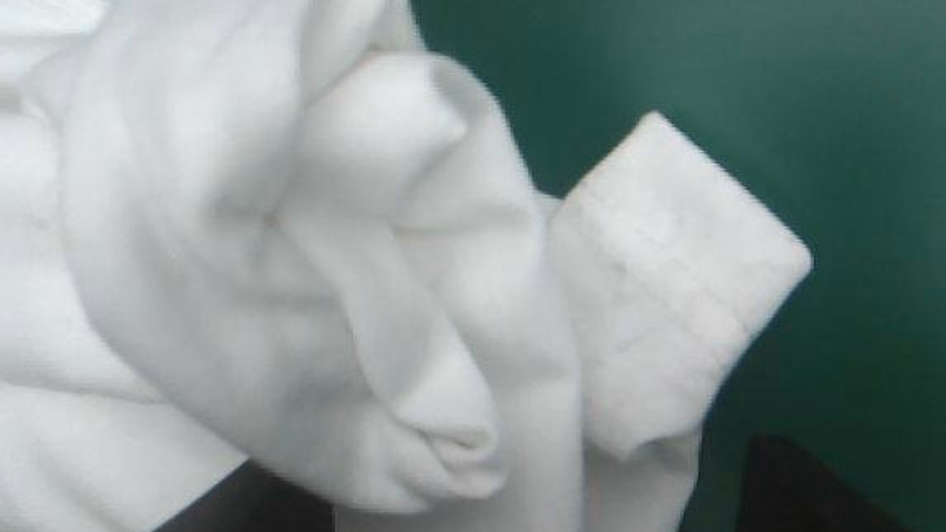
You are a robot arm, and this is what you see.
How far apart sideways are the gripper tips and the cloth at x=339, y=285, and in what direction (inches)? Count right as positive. -0.9
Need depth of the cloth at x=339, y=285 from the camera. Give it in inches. 3.8
